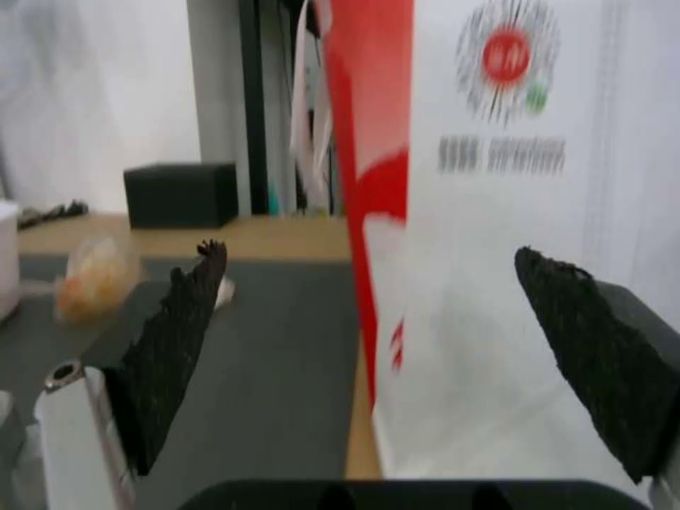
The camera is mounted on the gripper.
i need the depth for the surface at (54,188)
The depth is 888 mm.
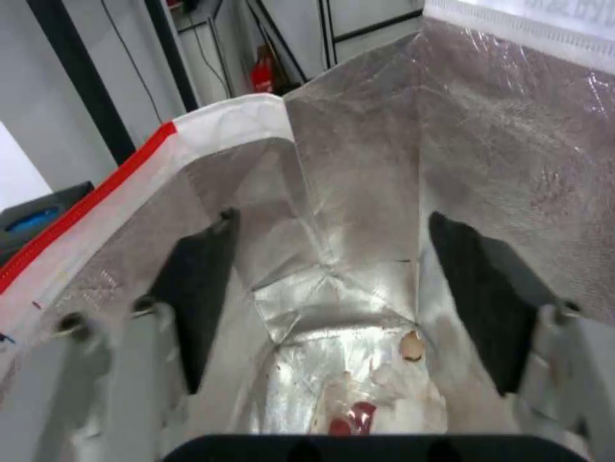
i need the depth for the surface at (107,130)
The depth is 735 mm.
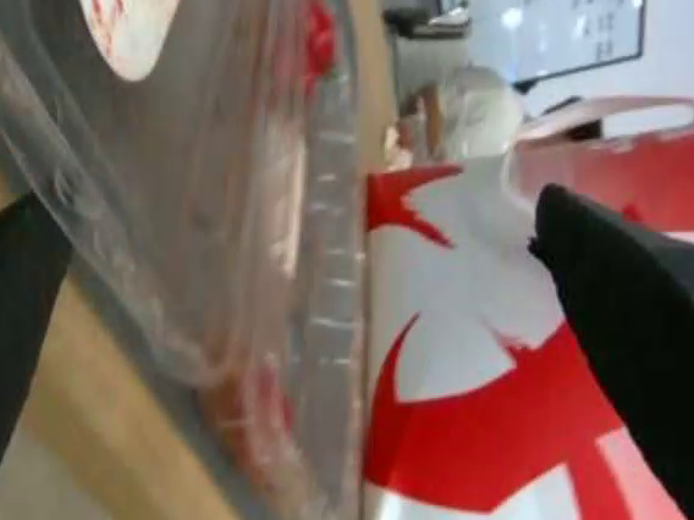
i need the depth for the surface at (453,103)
The depth is 2198 mm.
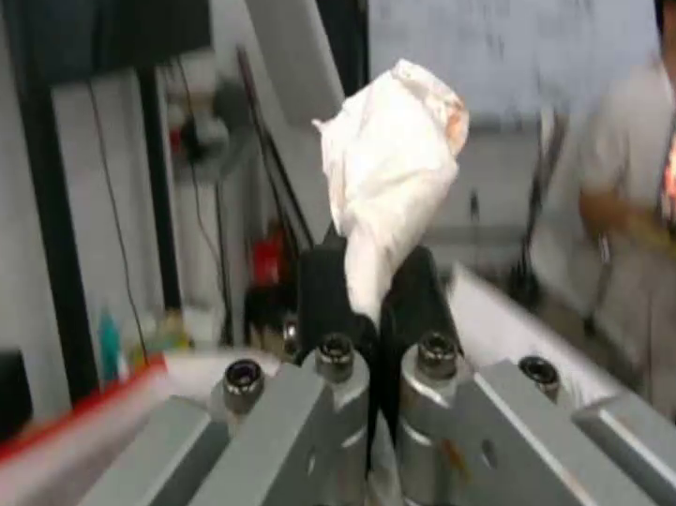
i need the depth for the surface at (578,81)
The depth is 2645 mm.
